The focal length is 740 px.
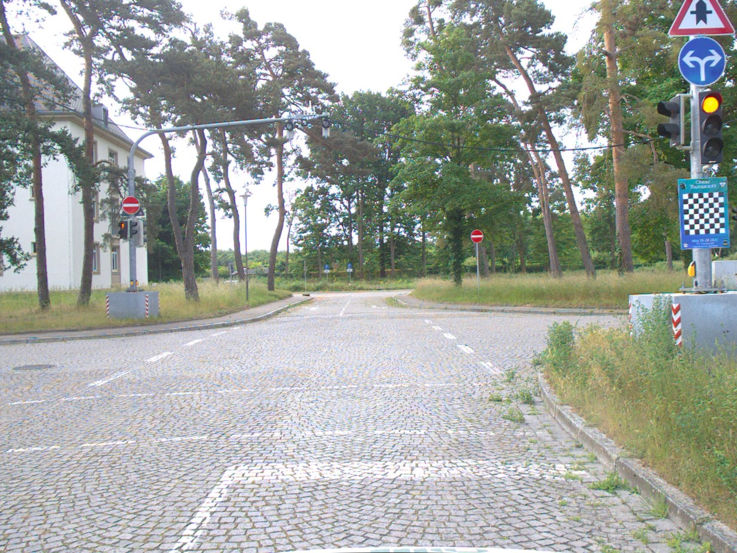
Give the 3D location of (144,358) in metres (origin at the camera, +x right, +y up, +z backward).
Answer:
(-4.46, -1.55, -14.94)

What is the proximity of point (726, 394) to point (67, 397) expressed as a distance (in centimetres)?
847

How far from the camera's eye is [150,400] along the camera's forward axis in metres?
9.74

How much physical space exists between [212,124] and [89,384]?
18.7 meters

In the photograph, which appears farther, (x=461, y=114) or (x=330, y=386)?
(x=461, y=114)

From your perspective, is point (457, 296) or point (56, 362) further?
point (457, 296)

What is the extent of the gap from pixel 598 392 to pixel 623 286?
22492 millimetres

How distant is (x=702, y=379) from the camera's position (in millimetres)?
6107

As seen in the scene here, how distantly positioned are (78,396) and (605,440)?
7.32 m

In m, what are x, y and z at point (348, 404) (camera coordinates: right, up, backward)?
(-0.24, -1.45, -8.81)

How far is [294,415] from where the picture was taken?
8.23m

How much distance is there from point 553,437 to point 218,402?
4.28 m

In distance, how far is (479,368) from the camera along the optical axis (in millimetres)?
11856

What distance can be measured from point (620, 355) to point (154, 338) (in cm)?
1548

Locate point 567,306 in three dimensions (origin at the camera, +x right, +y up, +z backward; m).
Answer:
(7.99, -1.14, -29.64)

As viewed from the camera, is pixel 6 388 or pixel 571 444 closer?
pixel 571 444

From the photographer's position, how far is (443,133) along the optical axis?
1428 inches

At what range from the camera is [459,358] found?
13.2m

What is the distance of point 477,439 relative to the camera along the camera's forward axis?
6977 millimetres

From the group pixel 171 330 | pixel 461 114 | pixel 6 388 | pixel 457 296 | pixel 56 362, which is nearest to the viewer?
pixel 6 388

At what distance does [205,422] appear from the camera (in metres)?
7.90

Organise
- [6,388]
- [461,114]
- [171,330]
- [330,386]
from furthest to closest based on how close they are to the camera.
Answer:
1. [461,114]
2. [171,330]
3. [6,388]
4. [330,386]

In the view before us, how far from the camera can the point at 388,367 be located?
12214mm
